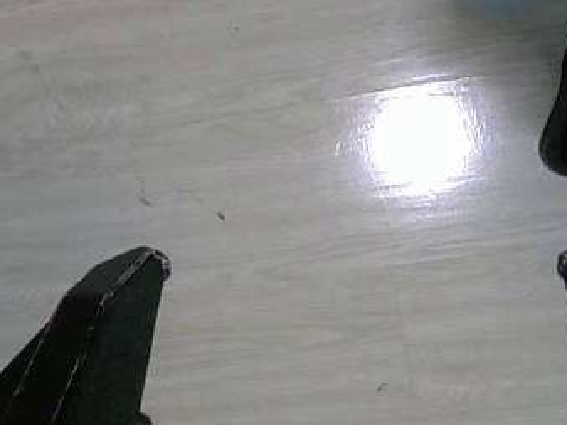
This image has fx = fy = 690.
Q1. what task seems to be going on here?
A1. unclear, nothing is being held

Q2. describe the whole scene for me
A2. the camera looks at a pale, wood-grain surface with a few small dark marks and a bright glare spot toward the upper right. a dark, worn gripper finger pokes in at the lower left, and bits of other black parts show at the right edge. there's also a faint bluish blur at the top right.

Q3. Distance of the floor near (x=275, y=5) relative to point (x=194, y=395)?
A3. ~40.3 centimeters

